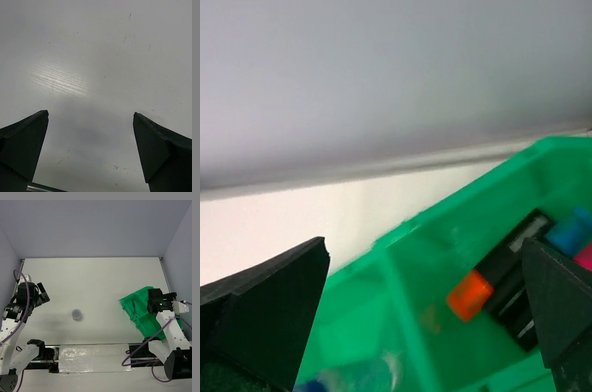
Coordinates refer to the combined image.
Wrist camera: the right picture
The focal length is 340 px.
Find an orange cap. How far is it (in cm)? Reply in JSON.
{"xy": [468, 295], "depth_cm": 25.8}
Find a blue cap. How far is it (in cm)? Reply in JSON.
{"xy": [571, 231], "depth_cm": 24.8}
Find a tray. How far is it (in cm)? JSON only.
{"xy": [412, 237], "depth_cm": 24.0}
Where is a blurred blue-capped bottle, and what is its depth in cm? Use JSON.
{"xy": [347, 387], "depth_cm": 23.2}
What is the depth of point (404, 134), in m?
0.368
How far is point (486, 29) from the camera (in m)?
0.230
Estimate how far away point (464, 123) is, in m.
0.340
